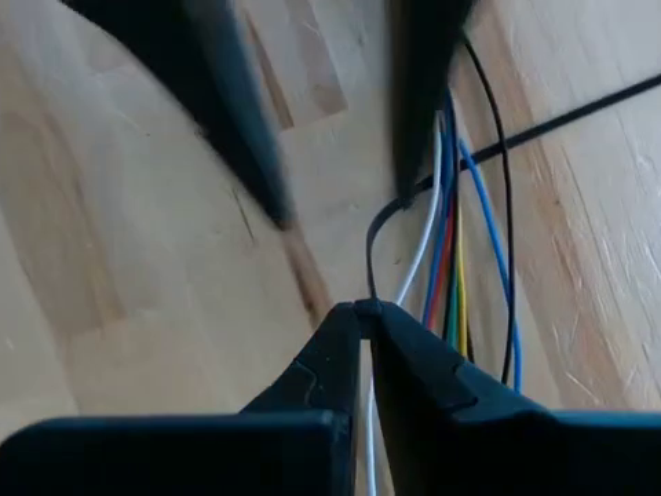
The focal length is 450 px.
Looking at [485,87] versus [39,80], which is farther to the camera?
[485,87]

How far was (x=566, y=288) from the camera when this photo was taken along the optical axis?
18.4 cm

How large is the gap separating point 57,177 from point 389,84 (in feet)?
0.426

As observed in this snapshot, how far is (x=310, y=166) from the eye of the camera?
17.3cm

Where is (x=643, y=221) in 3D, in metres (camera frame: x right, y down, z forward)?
(0.133, -0.011, 0.189)

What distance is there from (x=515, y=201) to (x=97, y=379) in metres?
0.175

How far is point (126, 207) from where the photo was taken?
0.537 ft

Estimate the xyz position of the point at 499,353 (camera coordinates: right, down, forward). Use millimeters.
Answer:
(68, 42, 179)

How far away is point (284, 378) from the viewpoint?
6.7 cm

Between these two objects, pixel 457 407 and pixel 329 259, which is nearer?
pixel 457 407

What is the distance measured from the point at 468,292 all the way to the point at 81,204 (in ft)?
0.495

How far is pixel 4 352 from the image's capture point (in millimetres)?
157

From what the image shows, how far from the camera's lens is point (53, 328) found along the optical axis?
0.159m

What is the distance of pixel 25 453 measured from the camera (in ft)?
0.109

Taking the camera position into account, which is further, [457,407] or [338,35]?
[338,35]

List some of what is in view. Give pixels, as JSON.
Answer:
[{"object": "thin black zip tie", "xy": [602, 102]}]

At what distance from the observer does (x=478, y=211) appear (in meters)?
0.180

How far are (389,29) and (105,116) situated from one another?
0.114 metres
